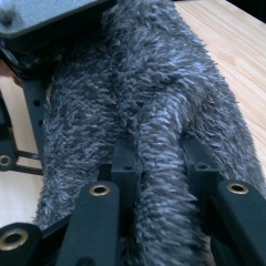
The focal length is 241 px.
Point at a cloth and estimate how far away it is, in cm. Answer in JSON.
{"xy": [150, 83], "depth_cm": 9.2}
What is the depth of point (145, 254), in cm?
7.2
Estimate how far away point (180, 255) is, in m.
0.070
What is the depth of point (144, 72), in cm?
9.2
